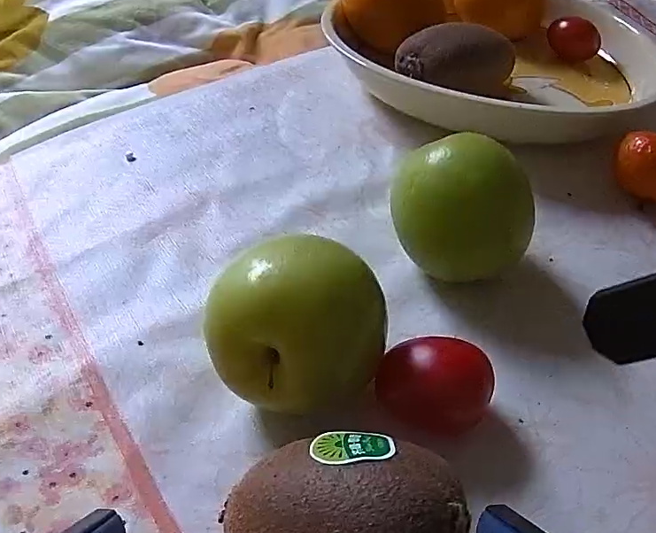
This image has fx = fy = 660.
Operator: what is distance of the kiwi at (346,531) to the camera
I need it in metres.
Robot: Approximately 0.138 meters.
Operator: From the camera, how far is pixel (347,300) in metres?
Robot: It's 0.187 meters away.
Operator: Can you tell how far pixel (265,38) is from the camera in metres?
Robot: 0.823 meters or so.
